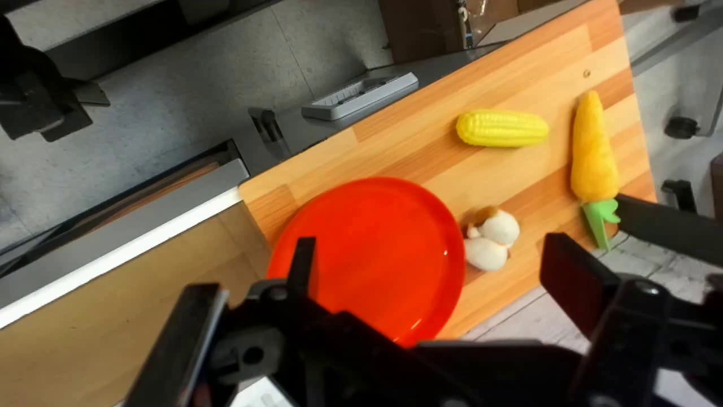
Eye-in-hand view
**Question:** real length of the yellow-orange carrot plushie, in centimetres?
**Answer:** 16.8cm

**Question:** Kindly provide the distance between the doll at (491,240) and the round orange plate at (373,243). Give it in centimetres.
**Answer:** 10.8cm

**Question:** Tell me the distance from the camera to the yellow-orange carrot plushie. Give it in centimetres.
**Answer:** 39.6cm

**Question:** Give the depth of the round orange plate relative to the camera. Give it in centimetres.
**Answer:** 36.9cm

**Question:** I'd like the distance from the camera to the doll. Give it in centimetres.
**Answer:** 37.7cm

